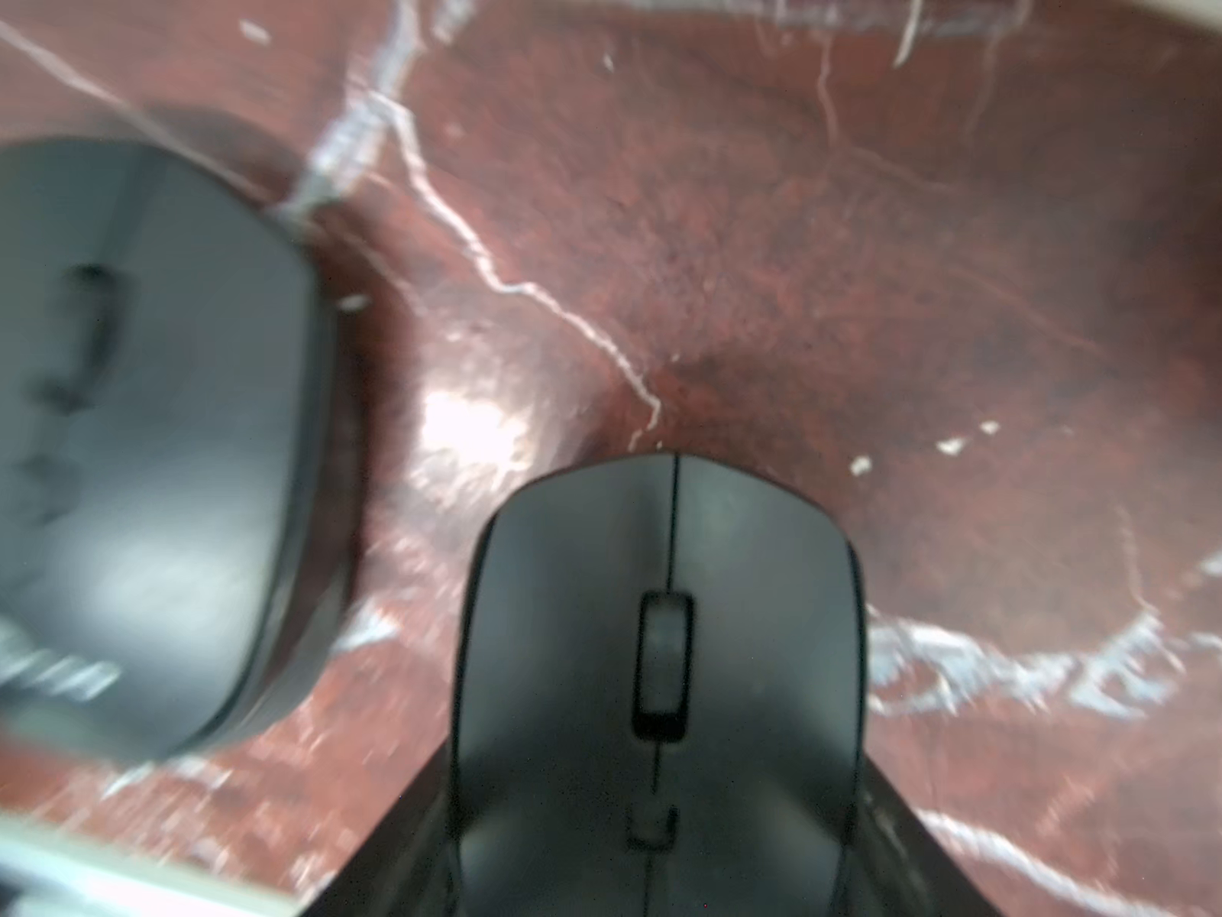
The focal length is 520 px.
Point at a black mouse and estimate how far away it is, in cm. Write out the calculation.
Pixel: (143, 418)
Edges: (141, 145), (141, 759)
Size in pixels = 759 - 145 = 614 px
True size ≈ 8.4 cm
Distance from the camera = focal length · true size / size in pixels = 520 · 8.4 / 614 = 7.1 cm
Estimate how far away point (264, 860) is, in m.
0.133
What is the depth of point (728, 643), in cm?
6.5
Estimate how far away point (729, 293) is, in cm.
8.3
